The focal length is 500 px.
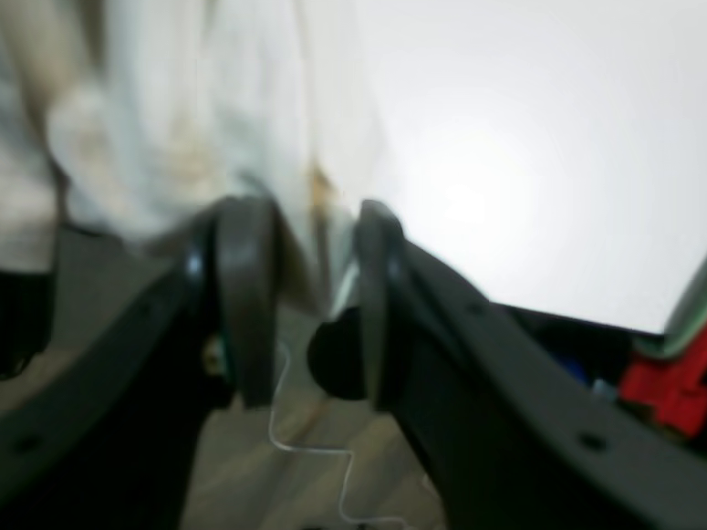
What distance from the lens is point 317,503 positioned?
1005mm

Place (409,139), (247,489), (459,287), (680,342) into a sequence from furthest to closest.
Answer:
(247,489)
(680,342)
(409,139)
(459,287)

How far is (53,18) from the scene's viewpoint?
0.097 metres

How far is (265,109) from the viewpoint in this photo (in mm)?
104

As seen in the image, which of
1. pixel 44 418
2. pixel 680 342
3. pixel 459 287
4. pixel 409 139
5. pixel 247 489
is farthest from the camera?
pixel 247 489

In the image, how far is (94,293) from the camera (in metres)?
0.768

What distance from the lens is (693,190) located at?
0.186 metres

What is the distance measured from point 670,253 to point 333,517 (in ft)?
3.280

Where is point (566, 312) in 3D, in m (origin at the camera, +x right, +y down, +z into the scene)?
(0.078, 0.018, 0.191)

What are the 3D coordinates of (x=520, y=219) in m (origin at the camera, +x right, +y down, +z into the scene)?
(0.054, -0.015, 0.168)

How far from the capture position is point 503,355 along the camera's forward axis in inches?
2.87

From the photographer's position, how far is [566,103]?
156 mm

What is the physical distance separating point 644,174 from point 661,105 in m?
0.022

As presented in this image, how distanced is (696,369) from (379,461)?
0.889 m

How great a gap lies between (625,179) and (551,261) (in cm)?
3.6

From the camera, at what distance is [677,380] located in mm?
212

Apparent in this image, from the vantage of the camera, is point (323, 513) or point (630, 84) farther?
point (323, 513)

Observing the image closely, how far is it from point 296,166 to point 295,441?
0.919 m

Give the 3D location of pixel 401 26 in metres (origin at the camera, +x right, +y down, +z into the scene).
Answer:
(0.012, -0.062, 0.132)

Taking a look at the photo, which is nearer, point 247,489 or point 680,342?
point 680,342

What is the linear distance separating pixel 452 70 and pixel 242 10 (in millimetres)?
65

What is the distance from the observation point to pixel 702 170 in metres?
0.183

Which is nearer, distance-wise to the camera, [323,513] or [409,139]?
[409,139]
